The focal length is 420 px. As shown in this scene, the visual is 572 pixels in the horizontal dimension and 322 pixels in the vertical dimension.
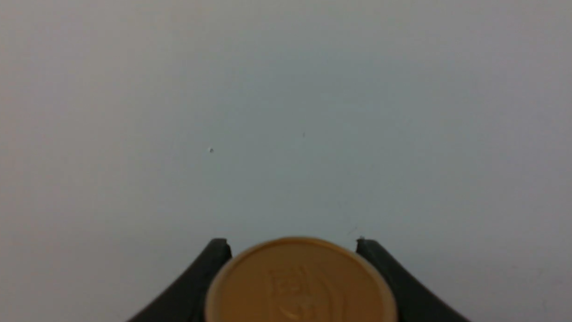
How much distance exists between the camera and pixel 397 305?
82 millimetres

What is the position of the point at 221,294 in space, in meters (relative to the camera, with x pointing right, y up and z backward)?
(-0.013, -0.026, -0.081)

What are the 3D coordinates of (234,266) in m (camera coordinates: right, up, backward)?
(-0.011, -0.022, -0.086)

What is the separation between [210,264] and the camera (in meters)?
0.098

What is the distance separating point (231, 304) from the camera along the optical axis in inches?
3.13

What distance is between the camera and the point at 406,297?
84mm

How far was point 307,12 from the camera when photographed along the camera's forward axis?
236 mm

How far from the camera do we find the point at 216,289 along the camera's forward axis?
83 millimetres

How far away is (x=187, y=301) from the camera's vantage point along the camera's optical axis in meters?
0.082

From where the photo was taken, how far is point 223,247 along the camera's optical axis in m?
0.109
